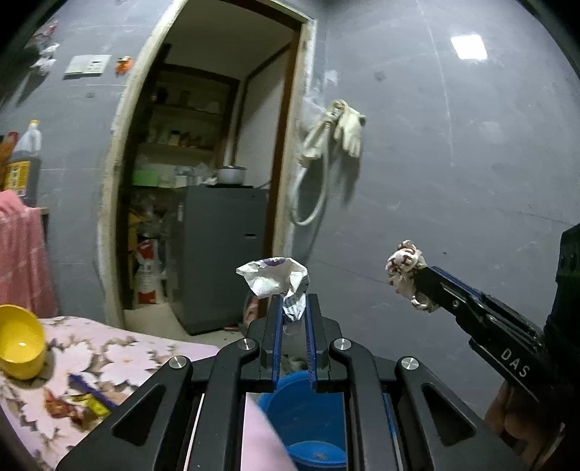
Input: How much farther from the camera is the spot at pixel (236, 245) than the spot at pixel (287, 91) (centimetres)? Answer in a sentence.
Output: The extra depth of the spot at pixel (236, 245) over the spot at pixel (287, 91) is 31.5 cm.
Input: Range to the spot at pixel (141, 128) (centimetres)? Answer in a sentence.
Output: From the viewpoint of this photo, the spot at pixel (141, 128) is 114.3 cm away.
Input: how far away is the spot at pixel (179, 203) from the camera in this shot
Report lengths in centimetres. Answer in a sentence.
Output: The image puts the spot at pixel (179, 203) at a depth of 111.2 cm.
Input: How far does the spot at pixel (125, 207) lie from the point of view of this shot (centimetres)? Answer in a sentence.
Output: Measured from the camera, the spot at pixel (125, 207) is 117.3 cm away.
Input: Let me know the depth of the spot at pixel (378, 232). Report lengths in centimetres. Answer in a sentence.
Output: Measured from the camera, the spot at pixel (378, 232) is 73.6 cm away.
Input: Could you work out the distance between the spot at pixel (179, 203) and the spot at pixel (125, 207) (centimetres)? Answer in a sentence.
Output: A straight line from the spot at pixel (179, 203) to the spot at pixel (125, 207) would be 48.7 cm long.
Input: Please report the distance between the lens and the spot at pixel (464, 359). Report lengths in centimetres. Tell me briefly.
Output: The depth of the spot at pixel (464, 359) is 45.4 cm.
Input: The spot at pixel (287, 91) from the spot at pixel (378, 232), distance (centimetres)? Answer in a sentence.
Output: The actual distance between the spot at pixel (287, 91) and the spot at pixel (378, 232) is close to 81.3 cm.
